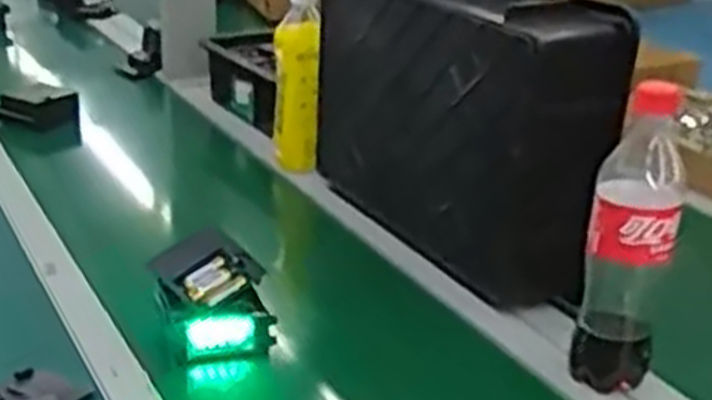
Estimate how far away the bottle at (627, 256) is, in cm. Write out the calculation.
Endpoints: (658, 80), (605, 395)
Physical size ≈ 24.6 cm
Size in the image = √((658 - 605)² + (395 - 80)²) = 319 px
Focal length ≈ 1050 px
Depth = focal length × physical size / size in the image = 1050 × 24.6 / 319 = 81.0 cm
